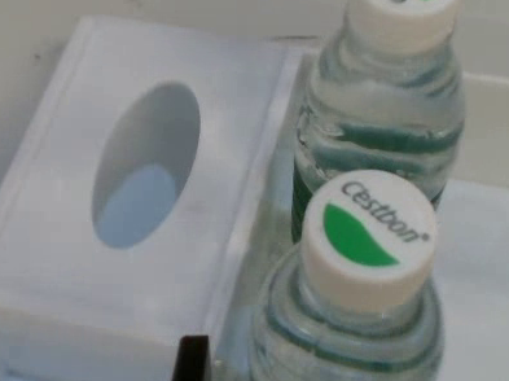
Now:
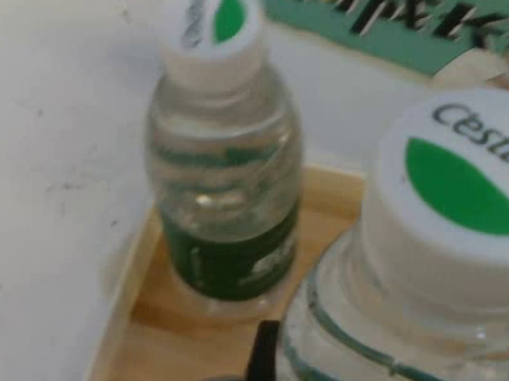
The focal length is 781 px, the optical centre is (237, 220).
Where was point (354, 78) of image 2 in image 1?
out of view
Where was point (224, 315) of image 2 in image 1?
out of view
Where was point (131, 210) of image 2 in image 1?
out of view
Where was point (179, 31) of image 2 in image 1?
moved
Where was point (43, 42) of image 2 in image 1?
out of view
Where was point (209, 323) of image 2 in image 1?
out of view
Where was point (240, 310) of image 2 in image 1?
out of view
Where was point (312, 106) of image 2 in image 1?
out of view
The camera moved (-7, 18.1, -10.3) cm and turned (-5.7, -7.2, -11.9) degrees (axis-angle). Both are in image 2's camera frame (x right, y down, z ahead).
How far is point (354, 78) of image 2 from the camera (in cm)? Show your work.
Match in image 1: out of view, so can't triangulate
Depth by eye ≈ 43.9 cm
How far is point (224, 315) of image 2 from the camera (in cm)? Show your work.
Match in image 1: out of view, so can't triangulate
Depth by eye ≈ 35.3 cm
